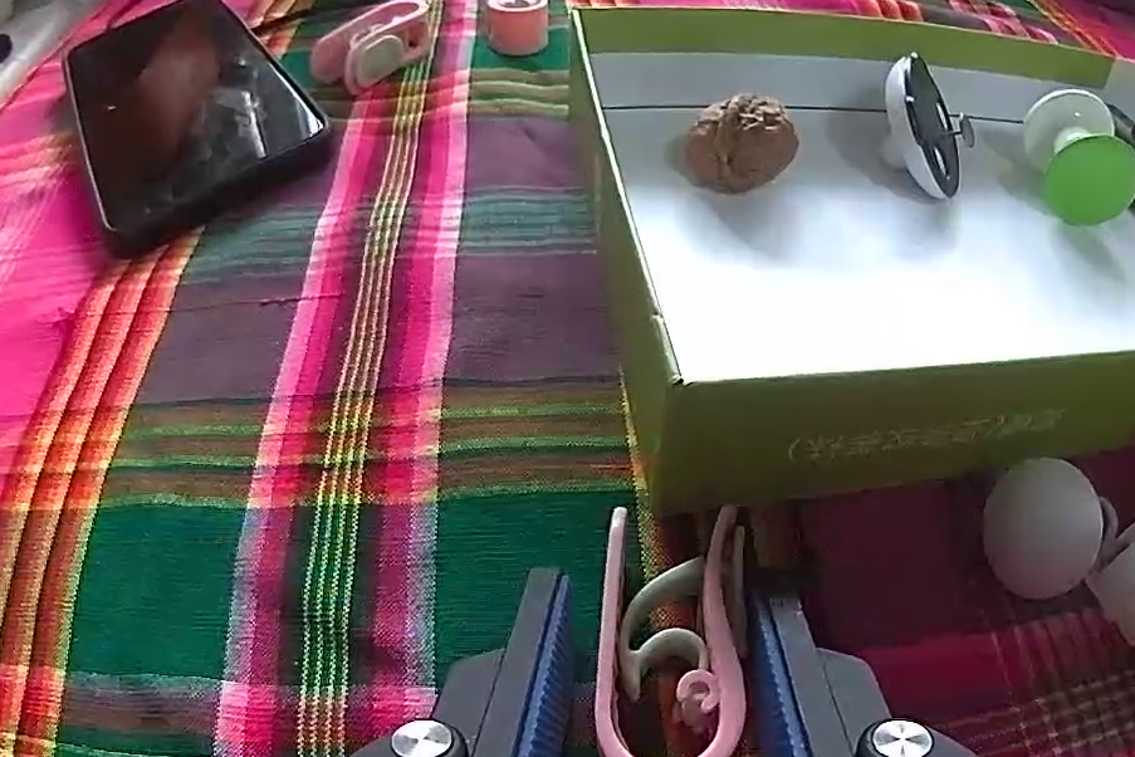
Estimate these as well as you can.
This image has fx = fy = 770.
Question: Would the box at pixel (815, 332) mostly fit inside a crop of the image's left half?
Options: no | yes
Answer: no

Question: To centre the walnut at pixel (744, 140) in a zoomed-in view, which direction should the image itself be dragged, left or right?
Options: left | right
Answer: left

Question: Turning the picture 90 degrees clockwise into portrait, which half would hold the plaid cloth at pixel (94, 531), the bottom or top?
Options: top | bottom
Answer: top

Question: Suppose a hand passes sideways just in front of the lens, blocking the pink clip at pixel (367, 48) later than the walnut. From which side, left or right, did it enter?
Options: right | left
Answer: right

